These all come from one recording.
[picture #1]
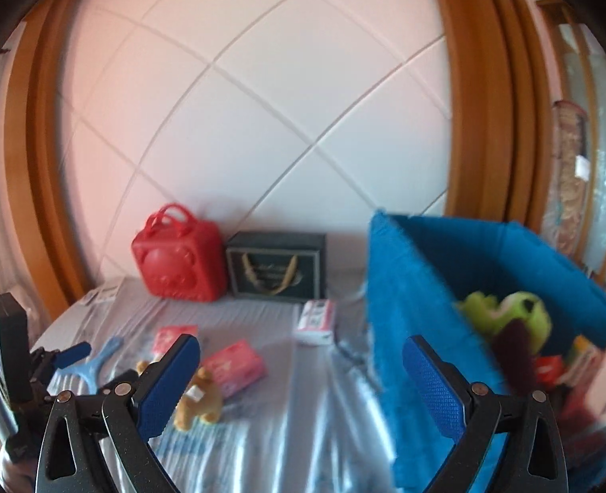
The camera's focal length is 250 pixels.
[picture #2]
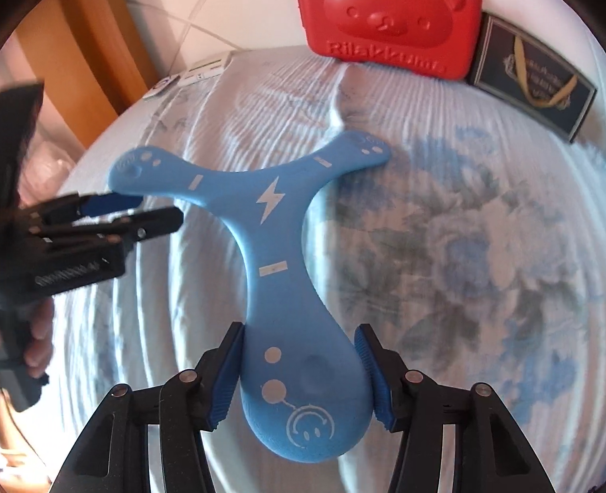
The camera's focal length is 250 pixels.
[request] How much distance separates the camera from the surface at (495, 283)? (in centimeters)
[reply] 14.9
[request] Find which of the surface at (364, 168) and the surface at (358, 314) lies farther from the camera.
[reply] surface at (364, 168)
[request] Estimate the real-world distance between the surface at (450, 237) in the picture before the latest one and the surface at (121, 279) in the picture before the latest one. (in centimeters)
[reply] 114.5
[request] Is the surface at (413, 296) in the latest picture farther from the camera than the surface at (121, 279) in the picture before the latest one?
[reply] No
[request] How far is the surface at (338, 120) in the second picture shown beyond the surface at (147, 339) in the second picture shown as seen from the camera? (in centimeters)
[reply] 9.1
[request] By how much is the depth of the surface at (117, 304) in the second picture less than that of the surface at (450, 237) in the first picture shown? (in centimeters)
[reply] 32.7
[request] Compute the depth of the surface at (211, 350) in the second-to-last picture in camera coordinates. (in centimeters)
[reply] 53.6
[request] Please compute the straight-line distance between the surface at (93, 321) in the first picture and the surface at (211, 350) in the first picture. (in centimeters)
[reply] 49.3
